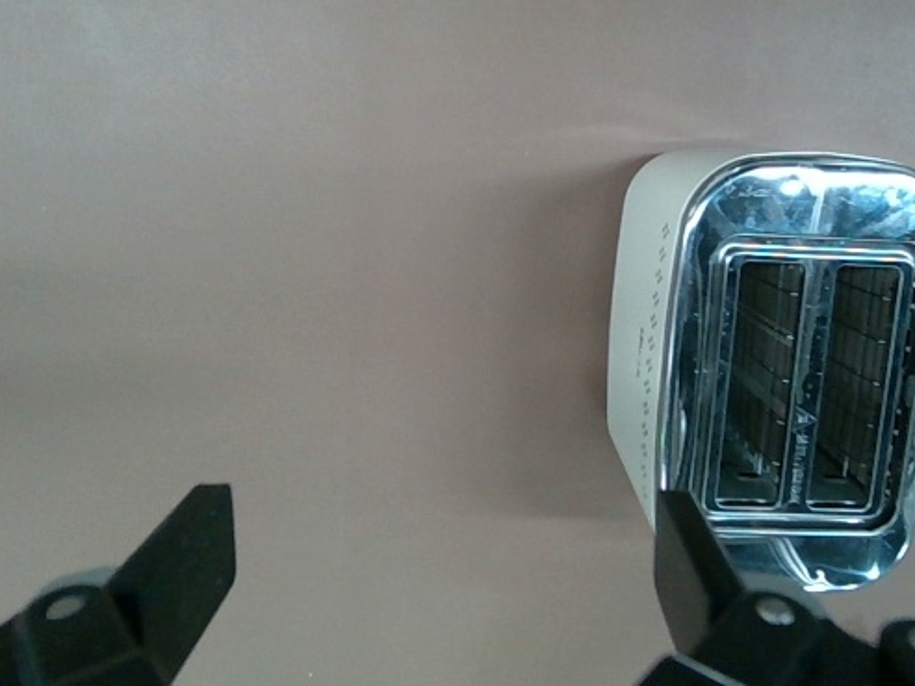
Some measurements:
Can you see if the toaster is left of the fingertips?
No.
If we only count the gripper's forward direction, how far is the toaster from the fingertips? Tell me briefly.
Looks like 22.6 centimetres.
